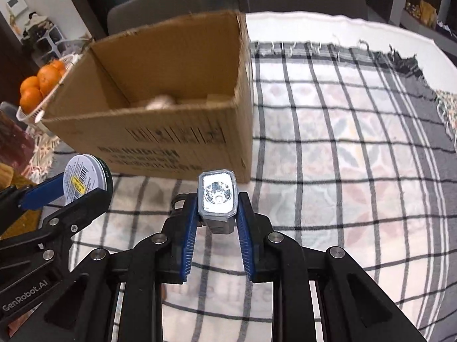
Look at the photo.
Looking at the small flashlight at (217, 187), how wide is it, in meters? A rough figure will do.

I'd say 0.02 m.

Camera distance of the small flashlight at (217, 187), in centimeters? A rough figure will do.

That's 11 cm.

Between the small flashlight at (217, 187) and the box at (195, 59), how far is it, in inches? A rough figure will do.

Straight line: 8 in.

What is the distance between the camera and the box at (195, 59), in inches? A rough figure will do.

Approximately 10 in.

